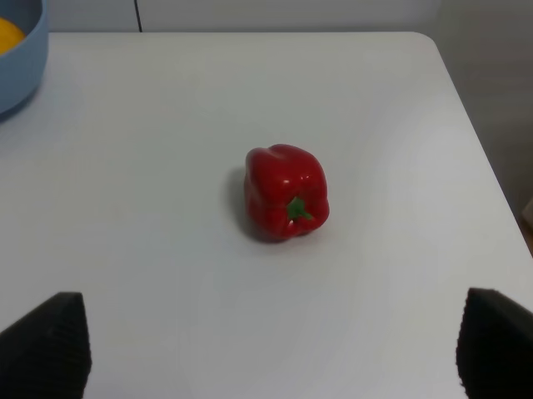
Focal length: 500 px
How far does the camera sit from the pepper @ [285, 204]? Close to 42.9 centimetres.
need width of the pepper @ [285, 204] roughly 7.3 centimetres
